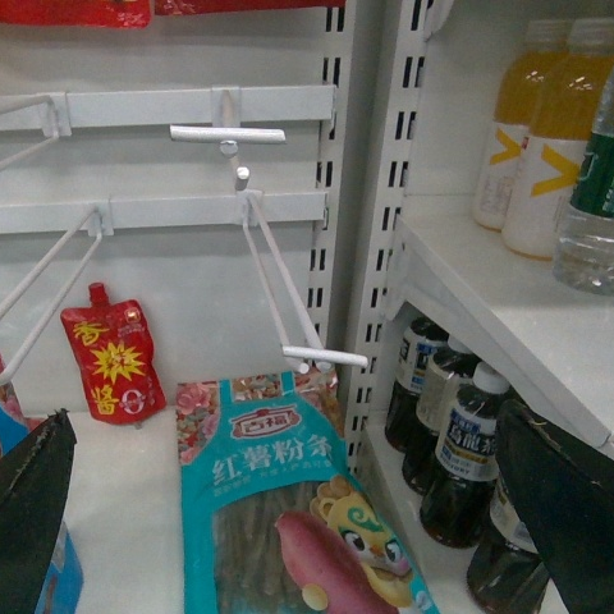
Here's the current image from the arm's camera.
In the pointing direction, the distance still to close between the jaws and the white shelf lip at [558, 339] is 20.8cm.
Centering the tool tip on the white shelf lip at [558, 339] calls for a sideways translation of 20.5cm right.
